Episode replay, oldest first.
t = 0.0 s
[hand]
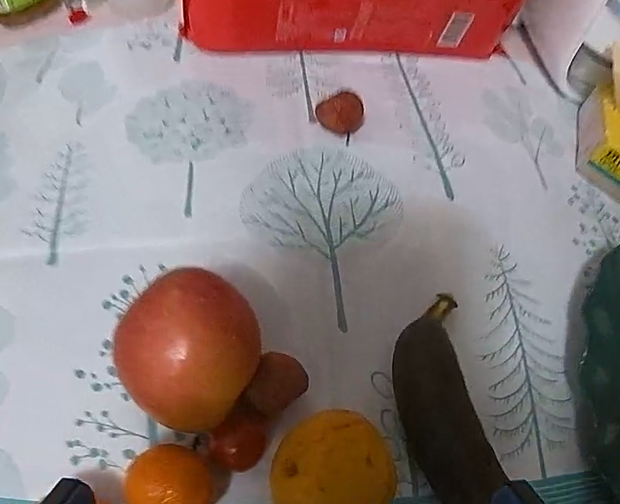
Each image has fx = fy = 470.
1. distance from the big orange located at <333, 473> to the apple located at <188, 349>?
0.073 m.
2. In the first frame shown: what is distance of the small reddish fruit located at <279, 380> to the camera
0.200 m.
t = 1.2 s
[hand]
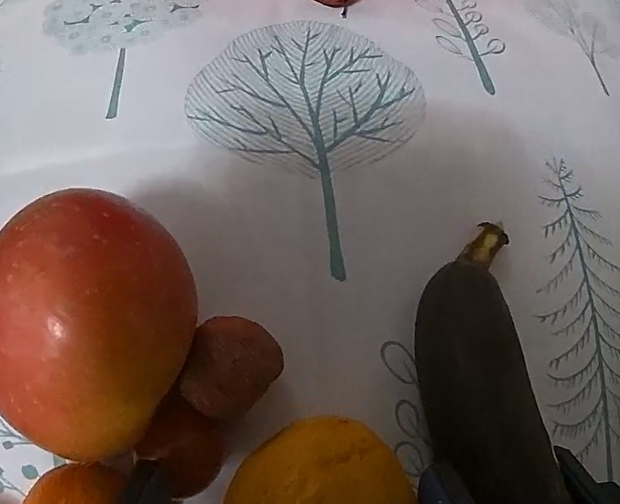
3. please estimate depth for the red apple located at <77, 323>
0.087 m.
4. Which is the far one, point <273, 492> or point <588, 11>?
Point <588, 11>.
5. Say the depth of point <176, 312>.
0.105 m.
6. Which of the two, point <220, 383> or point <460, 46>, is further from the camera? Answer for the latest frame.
Point <460, 46>.
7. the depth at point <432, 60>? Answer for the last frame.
0.209 m.
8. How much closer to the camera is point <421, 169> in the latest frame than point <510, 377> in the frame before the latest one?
0.063 m.
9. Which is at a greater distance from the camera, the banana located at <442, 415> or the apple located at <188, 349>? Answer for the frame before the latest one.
The banana.
